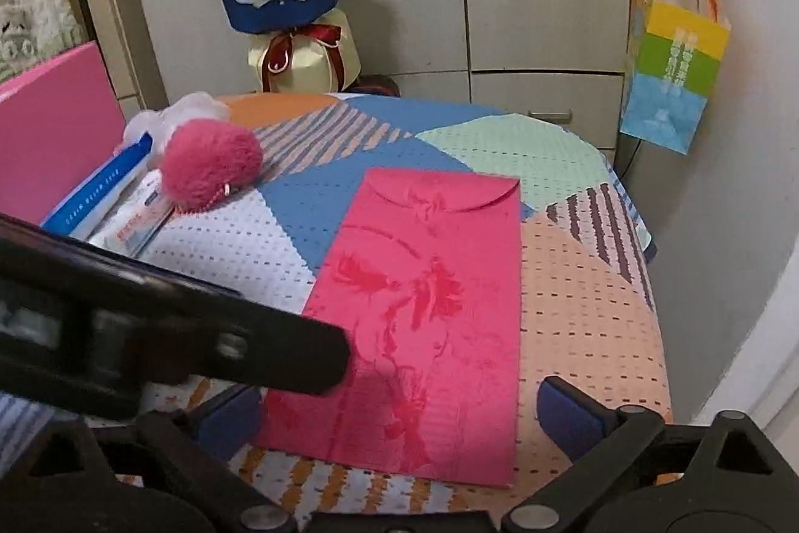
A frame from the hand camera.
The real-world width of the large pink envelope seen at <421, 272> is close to 8.8 centimetres.
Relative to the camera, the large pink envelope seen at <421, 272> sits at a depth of 20.0 centimetres.
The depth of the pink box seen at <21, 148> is 22.0 centimetres.
